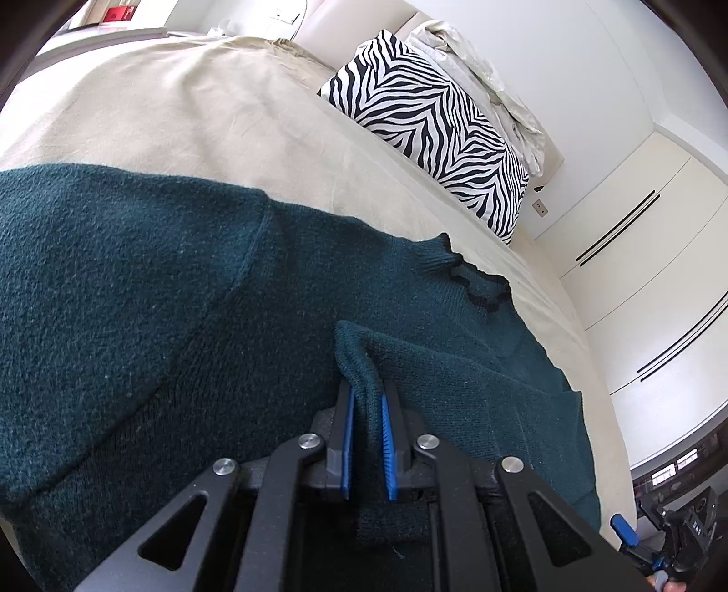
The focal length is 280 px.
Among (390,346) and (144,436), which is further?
(390,346)

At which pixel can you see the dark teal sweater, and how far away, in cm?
[137, 283], 7.5 cm

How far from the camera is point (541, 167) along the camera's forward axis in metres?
0.69

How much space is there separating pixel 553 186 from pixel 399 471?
2.27 m

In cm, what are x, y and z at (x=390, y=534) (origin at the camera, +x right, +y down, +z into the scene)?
(1.2, 9.6, 9.1)

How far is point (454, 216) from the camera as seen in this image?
0.41m

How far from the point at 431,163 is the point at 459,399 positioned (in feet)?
1.72

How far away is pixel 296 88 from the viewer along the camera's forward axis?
0.34 metres

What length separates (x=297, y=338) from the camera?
112mm

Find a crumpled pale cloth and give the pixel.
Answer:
[492,68]

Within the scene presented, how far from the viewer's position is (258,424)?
8.8cm

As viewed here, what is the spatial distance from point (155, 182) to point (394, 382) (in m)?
0.15

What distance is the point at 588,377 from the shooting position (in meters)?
0.49

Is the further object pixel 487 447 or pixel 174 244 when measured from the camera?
pixel 487 447

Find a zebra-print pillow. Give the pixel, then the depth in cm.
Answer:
(437, 123), 48.0 cm

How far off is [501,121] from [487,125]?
170 mm

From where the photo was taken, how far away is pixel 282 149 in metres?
0.19

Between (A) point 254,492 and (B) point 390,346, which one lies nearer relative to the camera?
(A) point 254,492

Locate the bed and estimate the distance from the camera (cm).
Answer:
(191, 105), 15.2 cm

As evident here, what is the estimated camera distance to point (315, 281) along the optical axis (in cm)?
13.1

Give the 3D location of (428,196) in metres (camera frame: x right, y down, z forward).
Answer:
(0.095, -0.167, 0.374)
